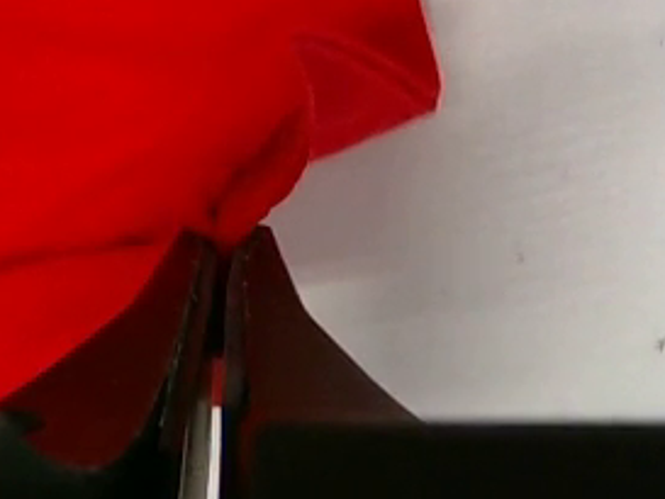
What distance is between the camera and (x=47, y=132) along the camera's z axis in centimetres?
20.9

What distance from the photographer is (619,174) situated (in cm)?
21.9

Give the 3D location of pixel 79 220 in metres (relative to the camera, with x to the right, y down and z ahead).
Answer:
(-0.058, -0.007, 0.215)

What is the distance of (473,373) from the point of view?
9.46 inches

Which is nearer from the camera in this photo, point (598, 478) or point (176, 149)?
point (598, 478)

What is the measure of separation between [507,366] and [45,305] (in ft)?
0.37

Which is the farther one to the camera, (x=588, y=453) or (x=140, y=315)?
(x=140, y=315)

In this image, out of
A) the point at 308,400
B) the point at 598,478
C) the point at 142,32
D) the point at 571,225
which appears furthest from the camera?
the point at 571,225

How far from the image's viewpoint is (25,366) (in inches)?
8.99

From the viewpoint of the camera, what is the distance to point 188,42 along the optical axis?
203mm

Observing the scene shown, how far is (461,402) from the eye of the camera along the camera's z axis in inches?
9.60

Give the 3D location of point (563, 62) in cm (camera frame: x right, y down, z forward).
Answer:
(5.0, -4.1, 20.9)

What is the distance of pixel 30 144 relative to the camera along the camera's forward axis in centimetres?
21.0

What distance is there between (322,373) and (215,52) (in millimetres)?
128

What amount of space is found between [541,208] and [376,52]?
0.176 ft

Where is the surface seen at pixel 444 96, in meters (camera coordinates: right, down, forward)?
(0.025, -0.034, 0.212)

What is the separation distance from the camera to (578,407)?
0.24m

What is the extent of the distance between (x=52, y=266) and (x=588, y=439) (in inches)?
7.88

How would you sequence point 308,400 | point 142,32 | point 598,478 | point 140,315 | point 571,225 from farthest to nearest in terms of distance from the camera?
1. point 571,225
2. point 142,32
3. point 140,315
4. point 308,400
5. point 598,478

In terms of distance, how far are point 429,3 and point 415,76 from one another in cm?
1.6

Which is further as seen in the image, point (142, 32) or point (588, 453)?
point (142, 32)

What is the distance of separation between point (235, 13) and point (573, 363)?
11.7 centimetres

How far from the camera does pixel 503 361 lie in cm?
23.9
